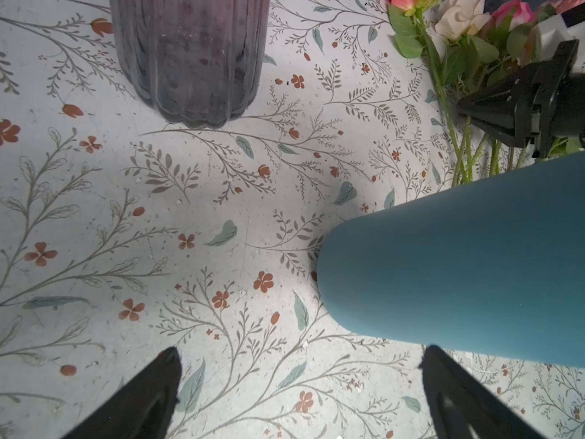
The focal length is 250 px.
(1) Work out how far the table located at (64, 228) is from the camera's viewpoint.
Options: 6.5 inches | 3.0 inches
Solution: 6.5 inches
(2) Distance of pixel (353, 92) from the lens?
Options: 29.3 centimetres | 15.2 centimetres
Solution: 29.3 centimetres
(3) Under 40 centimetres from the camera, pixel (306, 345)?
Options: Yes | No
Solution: Yes
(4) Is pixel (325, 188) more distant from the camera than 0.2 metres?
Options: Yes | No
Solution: Yes
